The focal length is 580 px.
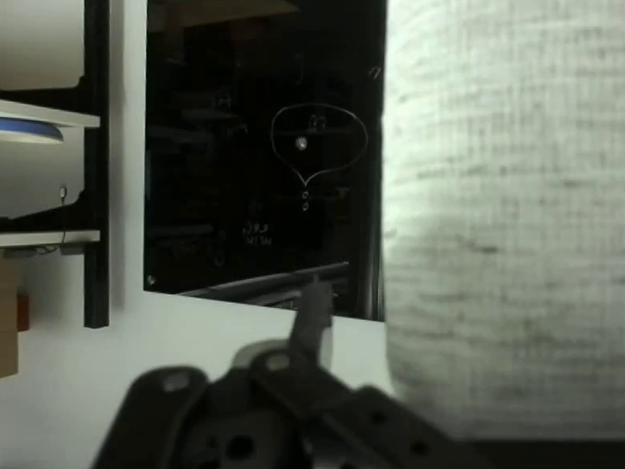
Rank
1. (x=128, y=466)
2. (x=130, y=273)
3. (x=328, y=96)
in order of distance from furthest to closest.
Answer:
(x=130, y=273) → (x=328, y=96) → (x=128, y=466)

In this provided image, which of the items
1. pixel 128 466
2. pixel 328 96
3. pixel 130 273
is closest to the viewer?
pixel 128 466

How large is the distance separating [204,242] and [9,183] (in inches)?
32.67

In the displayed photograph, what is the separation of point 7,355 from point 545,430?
2.231 metres

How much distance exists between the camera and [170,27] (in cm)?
186.5

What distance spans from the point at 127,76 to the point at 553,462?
2.021 metres

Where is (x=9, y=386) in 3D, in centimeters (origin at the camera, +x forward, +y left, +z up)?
(226.8, 109.5, -55.2)

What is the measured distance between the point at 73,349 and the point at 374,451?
220.9 centimetres

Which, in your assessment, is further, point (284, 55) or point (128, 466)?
point (284, 55)

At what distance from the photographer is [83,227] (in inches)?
77.87

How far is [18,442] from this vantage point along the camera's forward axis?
7.488 ft

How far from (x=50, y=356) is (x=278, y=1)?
1443 mm

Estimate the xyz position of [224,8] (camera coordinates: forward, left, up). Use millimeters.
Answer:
(1760, 258, 671)

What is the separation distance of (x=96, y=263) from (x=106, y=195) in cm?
22.6

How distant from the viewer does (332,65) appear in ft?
5.185

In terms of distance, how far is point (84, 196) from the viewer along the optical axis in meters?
1.993

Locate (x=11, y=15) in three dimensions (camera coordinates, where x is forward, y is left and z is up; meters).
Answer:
(2.272, 1.100, 0.808)

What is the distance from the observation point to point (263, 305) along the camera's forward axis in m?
1.745

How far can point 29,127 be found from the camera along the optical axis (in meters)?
1.956

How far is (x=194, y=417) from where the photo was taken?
0.106m

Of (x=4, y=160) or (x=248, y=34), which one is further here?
(x=4, y=160)

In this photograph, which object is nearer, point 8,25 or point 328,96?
point 328,96

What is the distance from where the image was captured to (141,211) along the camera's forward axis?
6.335ft
